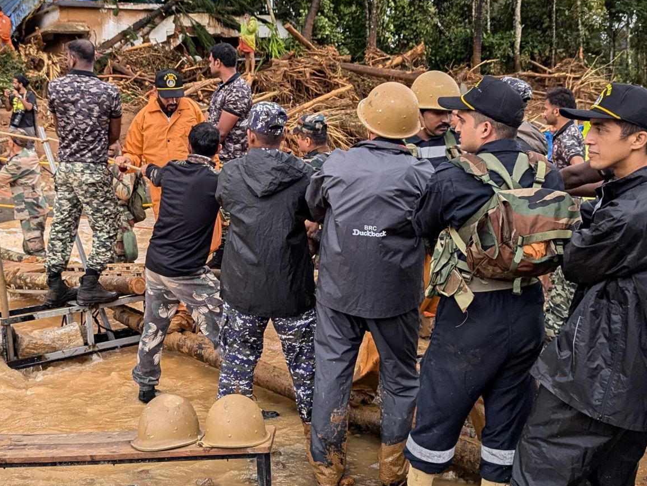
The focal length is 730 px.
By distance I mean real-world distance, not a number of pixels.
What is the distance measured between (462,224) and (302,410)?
1.58 metres

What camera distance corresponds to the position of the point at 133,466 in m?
4.04

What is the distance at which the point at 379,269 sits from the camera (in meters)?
3.54

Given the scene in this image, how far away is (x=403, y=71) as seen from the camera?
14.4 meters

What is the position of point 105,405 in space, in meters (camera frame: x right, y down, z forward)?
(-1.49, 1.11, 4.85)

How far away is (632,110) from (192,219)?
2.60 metres

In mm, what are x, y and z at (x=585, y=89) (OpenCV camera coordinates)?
(5766, -3418, 17376)

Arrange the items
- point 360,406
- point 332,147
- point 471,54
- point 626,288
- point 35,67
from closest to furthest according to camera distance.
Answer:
point 626,288
point 360,406
point 332,147
point 35,67
point 471,54

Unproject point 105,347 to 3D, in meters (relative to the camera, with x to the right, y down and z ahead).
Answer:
(-1.78, 0.85, 5.81)

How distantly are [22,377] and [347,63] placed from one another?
11.4 m

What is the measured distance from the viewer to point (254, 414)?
3.09 m

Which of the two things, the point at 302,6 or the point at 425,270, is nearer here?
the point at 425,270

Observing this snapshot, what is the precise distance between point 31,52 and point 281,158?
55.4ft

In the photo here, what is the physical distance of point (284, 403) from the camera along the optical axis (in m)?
5.02

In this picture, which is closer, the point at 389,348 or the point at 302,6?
the point at 389,348

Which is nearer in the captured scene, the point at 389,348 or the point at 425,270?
the point at 389,348

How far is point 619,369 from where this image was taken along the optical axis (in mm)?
2773

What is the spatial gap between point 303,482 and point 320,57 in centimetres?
1240

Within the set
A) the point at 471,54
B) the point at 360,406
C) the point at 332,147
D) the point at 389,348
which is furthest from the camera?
the point at 471,54

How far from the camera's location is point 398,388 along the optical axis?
369 centimetres

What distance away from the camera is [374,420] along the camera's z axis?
14.2 feet

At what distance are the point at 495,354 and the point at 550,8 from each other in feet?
78.0

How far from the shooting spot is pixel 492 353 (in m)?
3.16
